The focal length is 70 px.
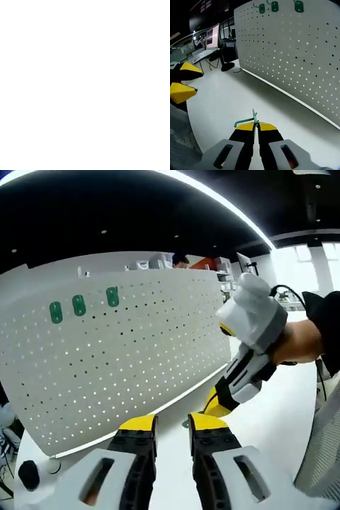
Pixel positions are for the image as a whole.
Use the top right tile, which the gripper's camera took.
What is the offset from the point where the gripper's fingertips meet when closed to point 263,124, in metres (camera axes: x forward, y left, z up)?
(-0.034, -0.001, 0.004)

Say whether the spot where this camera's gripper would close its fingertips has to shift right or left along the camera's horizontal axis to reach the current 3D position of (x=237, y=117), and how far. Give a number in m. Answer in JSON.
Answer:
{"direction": "left", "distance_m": 0.066}

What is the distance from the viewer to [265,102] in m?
0.260

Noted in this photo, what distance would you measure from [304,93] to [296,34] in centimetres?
18.7

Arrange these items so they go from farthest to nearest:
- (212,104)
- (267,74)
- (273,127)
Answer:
(267,74), (212,104), (273,127)

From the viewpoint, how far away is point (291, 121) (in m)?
0.195

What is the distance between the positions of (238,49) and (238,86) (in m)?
0.211

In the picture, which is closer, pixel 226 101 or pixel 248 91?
pixel 226 101

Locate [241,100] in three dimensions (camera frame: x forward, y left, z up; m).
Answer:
(0.271, 0.052, -0.057)

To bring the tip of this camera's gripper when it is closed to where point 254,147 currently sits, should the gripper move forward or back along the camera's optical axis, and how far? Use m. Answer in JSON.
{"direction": "forward", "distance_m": 0.018}

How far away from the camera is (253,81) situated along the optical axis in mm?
353

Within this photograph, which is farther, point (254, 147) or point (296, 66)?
point (296, 66)

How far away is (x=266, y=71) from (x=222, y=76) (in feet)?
0.846

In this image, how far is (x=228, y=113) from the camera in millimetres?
229

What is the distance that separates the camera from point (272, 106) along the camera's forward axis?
0.244m

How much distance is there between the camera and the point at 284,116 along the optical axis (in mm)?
210

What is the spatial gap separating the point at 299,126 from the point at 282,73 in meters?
0.192

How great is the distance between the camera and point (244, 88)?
1.041 ft

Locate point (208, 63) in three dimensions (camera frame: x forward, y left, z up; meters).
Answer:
(2.777, 2.067, 0.953)

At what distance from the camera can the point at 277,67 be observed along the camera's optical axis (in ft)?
0.842

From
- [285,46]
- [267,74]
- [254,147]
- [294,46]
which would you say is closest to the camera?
[254,147]

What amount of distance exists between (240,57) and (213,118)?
0.339 m

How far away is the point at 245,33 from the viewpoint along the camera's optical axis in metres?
0.277

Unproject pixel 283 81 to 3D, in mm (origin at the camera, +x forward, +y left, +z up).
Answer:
(267, -107, 16)

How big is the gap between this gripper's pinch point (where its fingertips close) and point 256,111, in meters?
0.111

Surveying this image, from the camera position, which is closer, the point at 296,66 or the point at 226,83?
the point at 296,66

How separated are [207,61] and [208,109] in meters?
3.566
